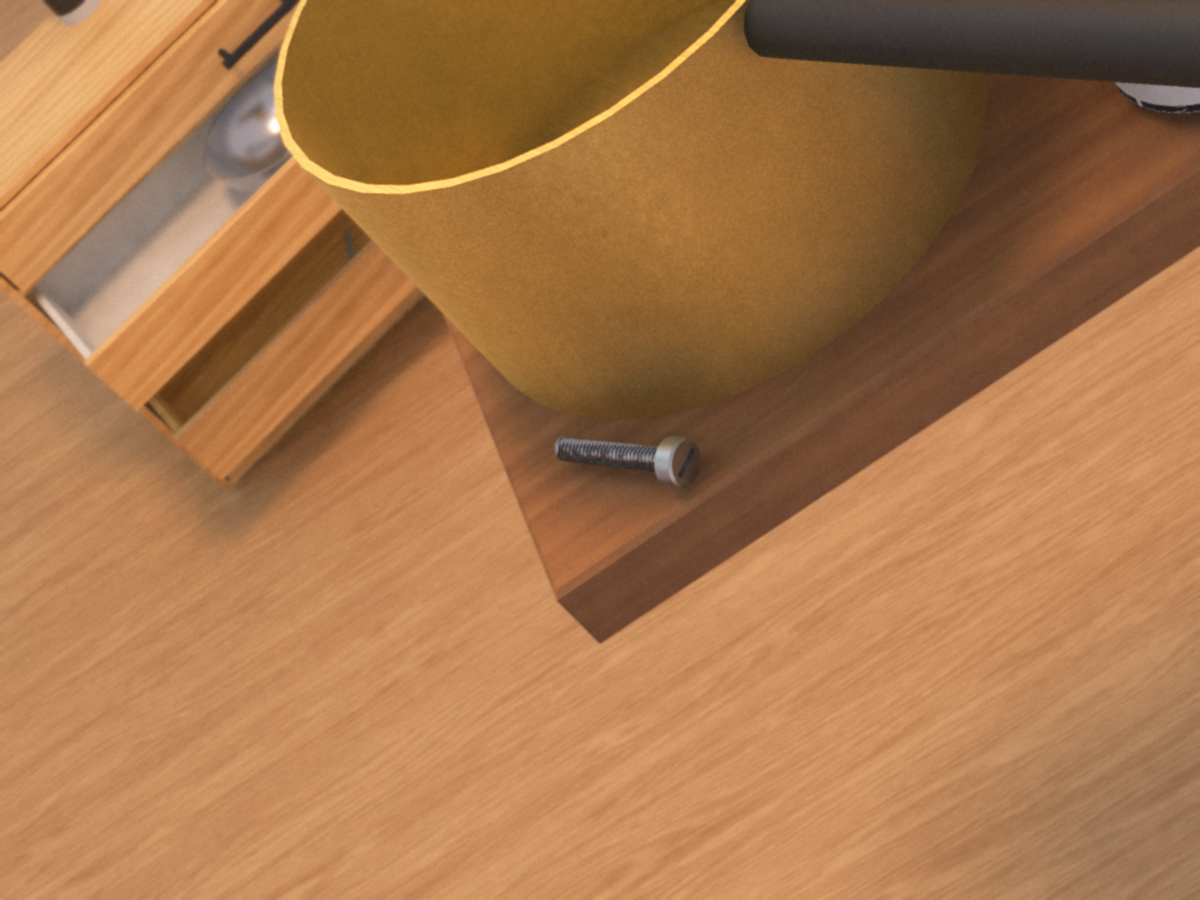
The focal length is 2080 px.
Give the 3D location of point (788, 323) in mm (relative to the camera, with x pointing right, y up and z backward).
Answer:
(56, 38, -622)

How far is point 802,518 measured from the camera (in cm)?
191.3

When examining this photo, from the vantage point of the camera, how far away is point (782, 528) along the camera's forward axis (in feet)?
6.294

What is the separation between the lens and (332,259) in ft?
7.834

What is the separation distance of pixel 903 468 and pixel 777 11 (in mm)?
1366

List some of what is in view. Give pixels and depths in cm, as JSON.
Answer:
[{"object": "bolt", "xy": [661, 460], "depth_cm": 61.9}]

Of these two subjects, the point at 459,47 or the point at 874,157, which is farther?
the point at 459,47

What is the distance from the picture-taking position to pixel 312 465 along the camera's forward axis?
2.350 metres

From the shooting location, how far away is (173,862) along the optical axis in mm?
2083

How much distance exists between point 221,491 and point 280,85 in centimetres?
179.0

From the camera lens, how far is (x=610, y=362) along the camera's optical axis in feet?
2.077

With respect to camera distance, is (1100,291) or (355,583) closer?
(1100,291)

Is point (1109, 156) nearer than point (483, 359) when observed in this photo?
Yes

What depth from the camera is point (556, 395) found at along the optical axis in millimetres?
666

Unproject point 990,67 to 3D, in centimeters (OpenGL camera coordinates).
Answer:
(9.0, 8.9, -48.2)

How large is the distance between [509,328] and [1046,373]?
4.261 feet

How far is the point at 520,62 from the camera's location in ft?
2.476

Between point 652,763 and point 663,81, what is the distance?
1334mm
